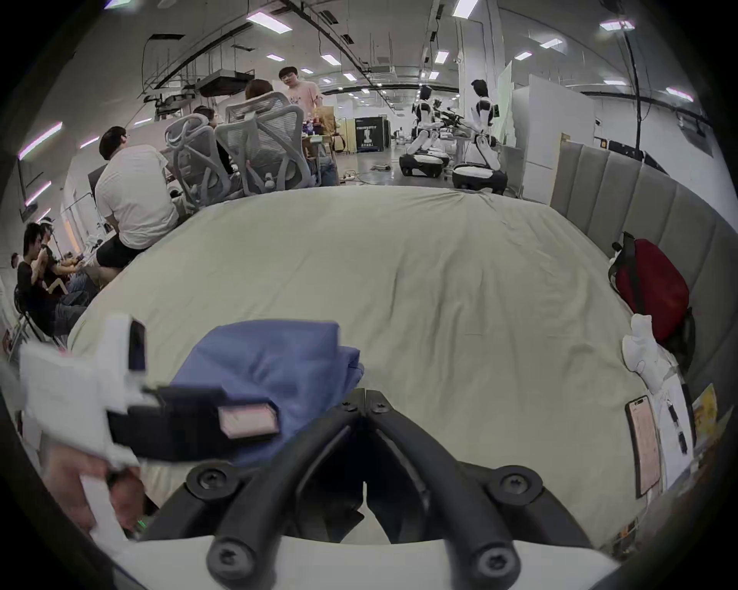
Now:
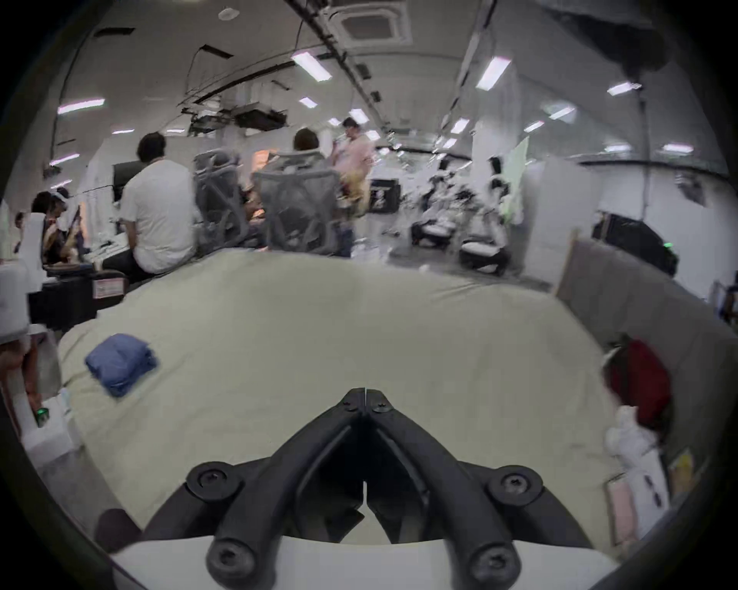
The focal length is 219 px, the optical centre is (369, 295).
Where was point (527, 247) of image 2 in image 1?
[524, 168]
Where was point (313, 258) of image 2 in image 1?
[288, 193]
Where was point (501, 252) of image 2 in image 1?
[496, 175]
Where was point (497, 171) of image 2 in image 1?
[483, 94]
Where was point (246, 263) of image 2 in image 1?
[222, 212]
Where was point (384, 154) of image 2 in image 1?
[367, 94]
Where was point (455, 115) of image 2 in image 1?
[436, 47]
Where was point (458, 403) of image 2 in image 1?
[425, 295]
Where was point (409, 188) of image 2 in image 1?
[399, 124]
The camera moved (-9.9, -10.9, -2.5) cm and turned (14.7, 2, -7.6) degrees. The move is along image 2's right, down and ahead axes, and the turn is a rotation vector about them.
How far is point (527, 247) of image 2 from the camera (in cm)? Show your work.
In image 1: (524, 168)
Lens distortion: too large to triangulate
Depth ≈ 239.1 cm
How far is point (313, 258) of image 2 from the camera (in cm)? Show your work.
In image 1: (288, 193)
Lens distortion: too large to triangulate
Depth ≈ 107.0 cm
